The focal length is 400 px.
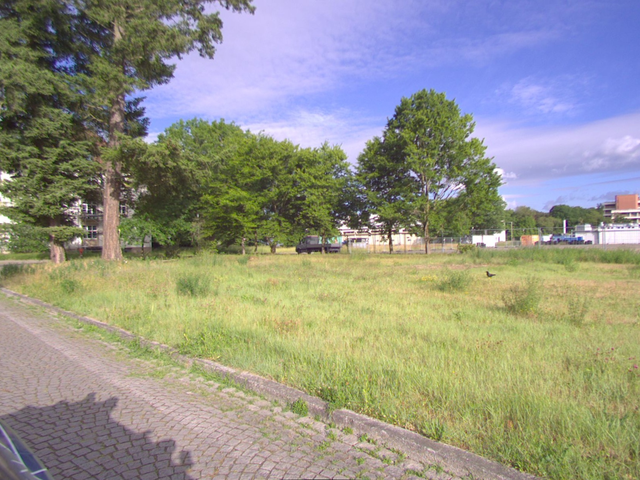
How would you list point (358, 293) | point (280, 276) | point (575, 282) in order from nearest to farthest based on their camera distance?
point (358, 293) → point (575, 282) → point (280, 276)

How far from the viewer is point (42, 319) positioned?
8915mm

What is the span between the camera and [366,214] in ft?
99.5

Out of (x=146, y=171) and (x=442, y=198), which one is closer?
(x=146, y=171)

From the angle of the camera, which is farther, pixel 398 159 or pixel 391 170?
pixel 398 159

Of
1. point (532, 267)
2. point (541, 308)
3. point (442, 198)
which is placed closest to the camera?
point (541, 308)

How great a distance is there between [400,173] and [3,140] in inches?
956

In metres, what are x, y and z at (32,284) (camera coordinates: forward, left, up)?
(13.75, 9.84, -1.49)

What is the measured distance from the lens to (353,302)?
359 inches

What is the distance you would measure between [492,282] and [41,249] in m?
48.9

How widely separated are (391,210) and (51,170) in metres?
19.6

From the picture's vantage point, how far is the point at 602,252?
21281mm

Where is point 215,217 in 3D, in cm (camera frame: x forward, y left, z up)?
(3612, 941, 200)

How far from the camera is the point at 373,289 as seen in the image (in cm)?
1071

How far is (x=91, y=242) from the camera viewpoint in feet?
180

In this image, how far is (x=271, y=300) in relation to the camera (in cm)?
935

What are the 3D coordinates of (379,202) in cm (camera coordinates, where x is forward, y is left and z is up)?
(2805, -423, 258)

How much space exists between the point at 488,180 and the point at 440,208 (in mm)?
4014

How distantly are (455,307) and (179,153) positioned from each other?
50.8 feet

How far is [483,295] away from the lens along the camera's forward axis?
33.1ft

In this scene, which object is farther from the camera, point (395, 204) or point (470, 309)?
point (395, 204)

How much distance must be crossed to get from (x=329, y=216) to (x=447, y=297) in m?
26.4

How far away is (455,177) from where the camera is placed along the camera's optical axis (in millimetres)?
25424
